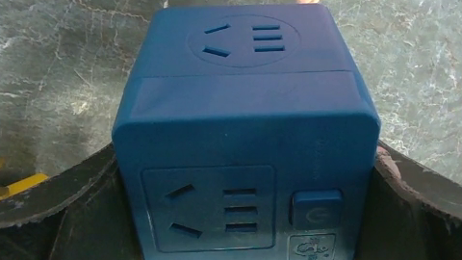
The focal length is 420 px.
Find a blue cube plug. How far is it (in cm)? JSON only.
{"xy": [245, 132], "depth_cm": 9.0}
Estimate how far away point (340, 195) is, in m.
0.101
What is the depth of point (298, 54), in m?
0.108
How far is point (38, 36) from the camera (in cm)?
15.0
